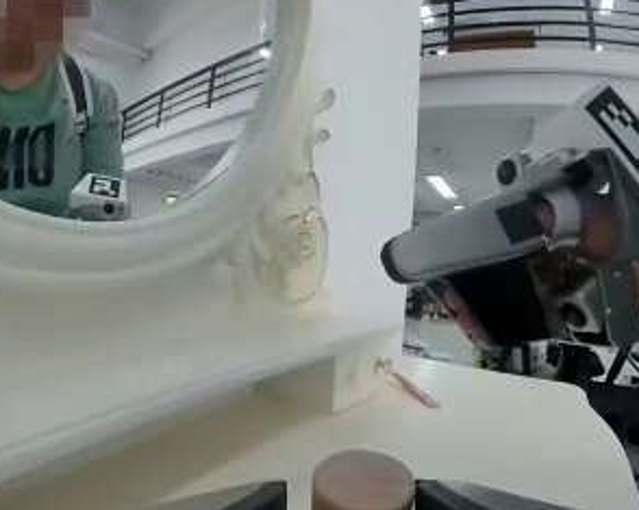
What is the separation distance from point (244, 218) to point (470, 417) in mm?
340

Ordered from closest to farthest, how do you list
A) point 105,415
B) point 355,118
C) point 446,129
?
point 105,415 < point 355,118 < point 446,129

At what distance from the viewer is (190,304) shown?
0.30 metres

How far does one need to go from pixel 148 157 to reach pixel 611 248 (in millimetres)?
5729

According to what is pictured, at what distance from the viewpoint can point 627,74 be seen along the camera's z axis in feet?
6.04

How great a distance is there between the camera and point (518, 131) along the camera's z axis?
298.3 centimetres

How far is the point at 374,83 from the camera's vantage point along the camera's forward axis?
654 mm

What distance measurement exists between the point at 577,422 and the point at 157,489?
0.45 meters

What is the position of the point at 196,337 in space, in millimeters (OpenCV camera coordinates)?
(-119, 76, 303)

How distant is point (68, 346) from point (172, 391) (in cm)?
10.3

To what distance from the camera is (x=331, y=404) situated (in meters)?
0.32

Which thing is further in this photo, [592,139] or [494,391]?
[494,391]

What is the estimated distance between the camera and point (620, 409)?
0.90m

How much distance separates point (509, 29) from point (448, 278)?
3665 millimetres

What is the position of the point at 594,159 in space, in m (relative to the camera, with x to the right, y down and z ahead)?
(0.144, -0.059, 0.143)

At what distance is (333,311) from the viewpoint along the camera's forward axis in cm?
53.2

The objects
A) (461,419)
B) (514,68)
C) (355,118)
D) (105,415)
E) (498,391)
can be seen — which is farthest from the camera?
(514,68)

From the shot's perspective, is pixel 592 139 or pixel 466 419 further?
pixel 466 419

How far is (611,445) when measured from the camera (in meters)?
0.23

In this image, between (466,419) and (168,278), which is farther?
(466,419)

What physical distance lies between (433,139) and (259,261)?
13.179 ft

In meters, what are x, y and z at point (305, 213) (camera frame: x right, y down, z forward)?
(-0.019, -0.056, 0.449)

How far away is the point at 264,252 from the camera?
389 millimetres
